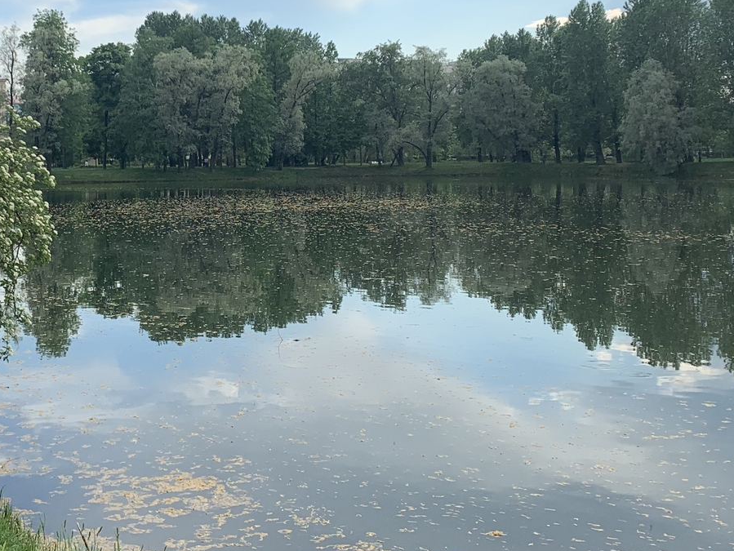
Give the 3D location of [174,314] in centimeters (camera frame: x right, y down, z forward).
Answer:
(-434, 86, 2070)

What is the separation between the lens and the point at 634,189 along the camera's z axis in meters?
66.2

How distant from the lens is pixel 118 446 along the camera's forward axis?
12095mm

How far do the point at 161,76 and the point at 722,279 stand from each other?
2288 inches

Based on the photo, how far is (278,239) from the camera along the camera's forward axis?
3502cm

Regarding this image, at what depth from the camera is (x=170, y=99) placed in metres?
75.0

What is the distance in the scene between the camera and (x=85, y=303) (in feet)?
71.6

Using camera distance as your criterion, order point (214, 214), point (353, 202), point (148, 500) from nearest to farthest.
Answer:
1. point (148, 500)
2. point (214, 214)
3. point (353, 202)

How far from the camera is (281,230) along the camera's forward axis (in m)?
38.3

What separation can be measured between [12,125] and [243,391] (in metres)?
5.48

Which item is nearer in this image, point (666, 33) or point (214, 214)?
point (214, 214)

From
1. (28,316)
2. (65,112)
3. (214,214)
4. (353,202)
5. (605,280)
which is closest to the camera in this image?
(28,316)

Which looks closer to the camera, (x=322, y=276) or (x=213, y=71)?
(x=322, y=276)

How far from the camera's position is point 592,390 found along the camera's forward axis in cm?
1531

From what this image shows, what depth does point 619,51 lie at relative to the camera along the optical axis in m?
82.8

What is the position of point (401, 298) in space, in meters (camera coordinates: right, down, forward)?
(0.72, 0.47, 23.10)

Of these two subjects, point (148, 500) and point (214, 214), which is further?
point (214, 214)

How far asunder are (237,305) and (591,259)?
12120 mm

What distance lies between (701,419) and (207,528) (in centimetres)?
745

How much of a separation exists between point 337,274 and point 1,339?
1053cm

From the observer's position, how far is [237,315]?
68.0 feet

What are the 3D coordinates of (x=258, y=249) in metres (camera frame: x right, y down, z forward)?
(-3.81, -0.94, 32.16)

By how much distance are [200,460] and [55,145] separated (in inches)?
2650
